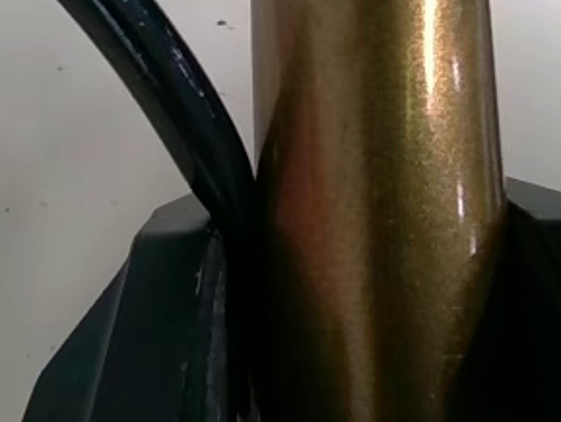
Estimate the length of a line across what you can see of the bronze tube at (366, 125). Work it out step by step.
Real span ≈ 2.6 cm
Edges: (256, 126), (495, 124)
Apparent span = √((495 - 256)² + (126 - 124)²) = 239 px
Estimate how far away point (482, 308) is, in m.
0.073
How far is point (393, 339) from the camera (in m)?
0.070
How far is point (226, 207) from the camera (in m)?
0.079
